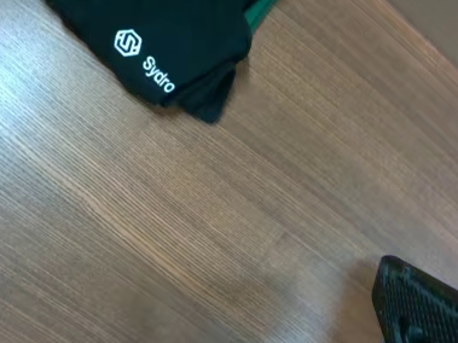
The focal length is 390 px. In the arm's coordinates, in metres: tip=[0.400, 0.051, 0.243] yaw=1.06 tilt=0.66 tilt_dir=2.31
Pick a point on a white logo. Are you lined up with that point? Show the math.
White logo: pixel (128, 42)
Spot straight below the gripper: (118, 222)
Offset right in the image ≈ 0.001 m
Offset up in the image ≈ 0.148 m
Image right, in the arm's axes = (cos(yaw), sin(yaw)) = (cos(1.06), sin(1.06)) = (0.489, 0.872)
Image up, in the arm's axes = (-sin(yaw), cos(yaw)) = (-0.872, 0.489)
Move = offset right × image right + offset up × image up = 0.001 × (0.489, 0.872) + 0.148 × (-0.872, 0.489) = (-0.129, 0.073) m
Goal = tip + move = (0.400, 0.051) + (-0.129, 0.073) = (0.271, 0.124) m
Distance to move = √((-0.129)² + 0.073²) = 0.148 m
Lined up (within 0.02 m)? 0.148 ≥ 0.02, so no
